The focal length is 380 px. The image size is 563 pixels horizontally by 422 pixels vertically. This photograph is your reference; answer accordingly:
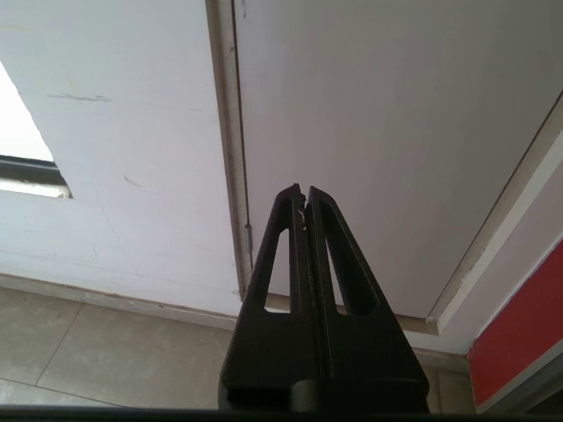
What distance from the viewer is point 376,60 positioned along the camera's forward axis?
58.3cm

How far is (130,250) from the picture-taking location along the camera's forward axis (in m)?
1.023

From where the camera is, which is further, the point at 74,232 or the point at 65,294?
the point at 65,294

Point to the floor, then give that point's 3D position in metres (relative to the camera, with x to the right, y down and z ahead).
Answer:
[11,352], at (-0.849, 0.446, 1.160)

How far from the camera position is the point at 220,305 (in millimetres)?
1148

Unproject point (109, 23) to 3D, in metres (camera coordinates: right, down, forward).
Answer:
(-0.265, -0.289, 0.581)

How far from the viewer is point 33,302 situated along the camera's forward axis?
127.8 centimetres

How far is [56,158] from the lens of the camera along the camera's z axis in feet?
2.670

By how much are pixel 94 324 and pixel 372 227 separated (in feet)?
3.157

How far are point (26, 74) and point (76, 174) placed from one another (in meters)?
0.233

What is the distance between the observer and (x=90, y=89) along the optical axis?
0.672 m

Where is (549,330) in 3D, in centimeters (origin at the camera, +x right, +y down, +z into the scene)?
(49.8, 22.3, 71.6)

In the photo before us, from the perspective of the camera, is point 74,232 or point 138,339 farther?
point 138,339

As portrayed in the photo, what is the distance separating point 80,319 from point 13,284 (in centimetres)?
28.7

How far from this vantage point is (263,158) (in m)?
0.757

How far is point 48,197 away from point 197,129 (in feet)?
1.616

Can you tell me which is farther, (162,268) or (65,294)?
(65,294)

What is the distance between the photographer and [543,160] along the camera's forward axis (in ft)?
2.133
